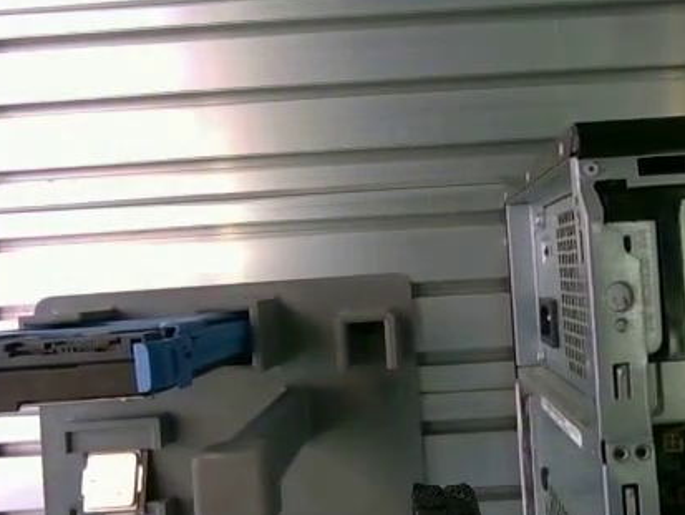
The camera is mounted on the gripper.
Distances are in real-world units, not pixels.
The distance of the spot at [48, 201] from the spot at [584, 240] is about 32.1 centimetres.
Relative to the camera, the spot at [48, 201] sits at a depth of 40.4 centimetres.
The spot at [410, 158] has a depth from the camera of 38.0 centimetres.
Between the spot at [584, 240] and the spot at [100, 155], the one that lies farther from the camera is the spot at [100, 155].
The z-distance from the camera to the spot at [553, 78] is 37.2 centimetres.
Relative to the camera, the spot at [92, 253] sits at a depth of 40.0 centimetres.
